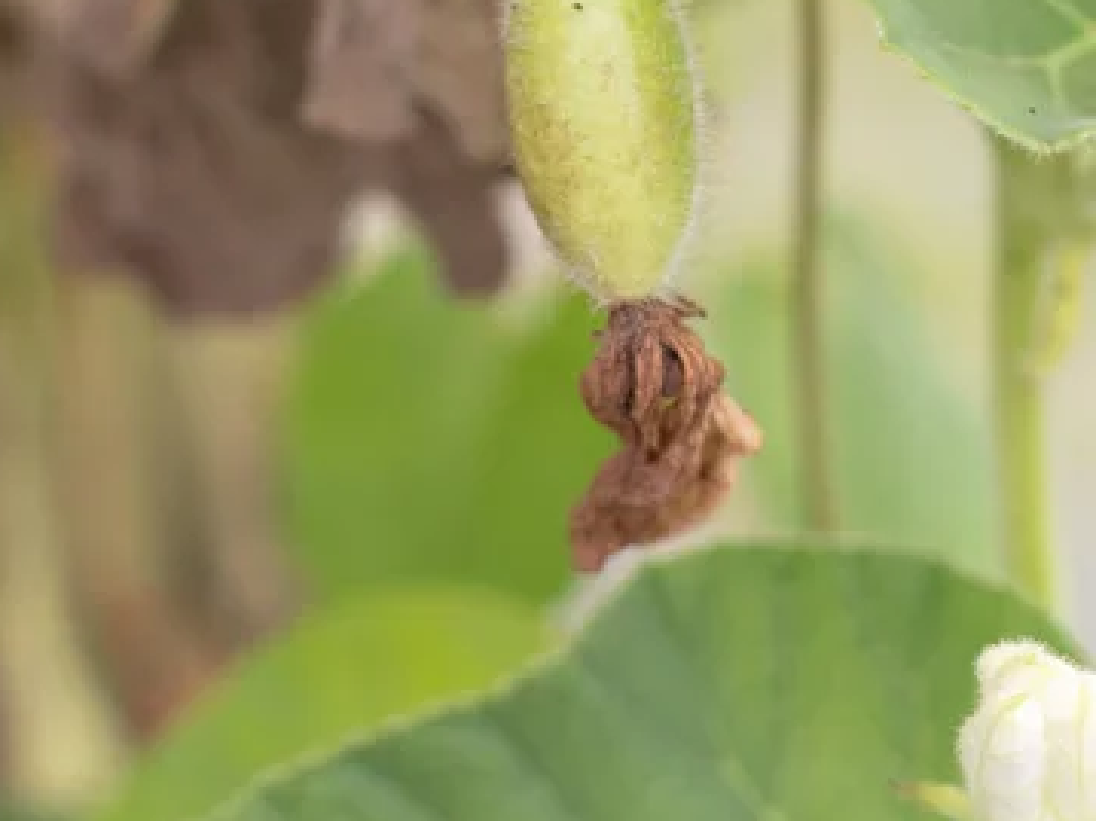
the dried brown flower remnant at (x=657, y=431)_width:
15 millimetres.
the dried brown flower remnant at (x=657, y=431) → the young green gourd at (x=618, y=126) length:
26 millimetres.
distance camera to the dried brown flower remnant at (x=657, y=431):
312 millimetres.
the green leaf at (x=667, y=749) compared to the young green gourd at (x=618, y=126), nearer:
The young green gourd.
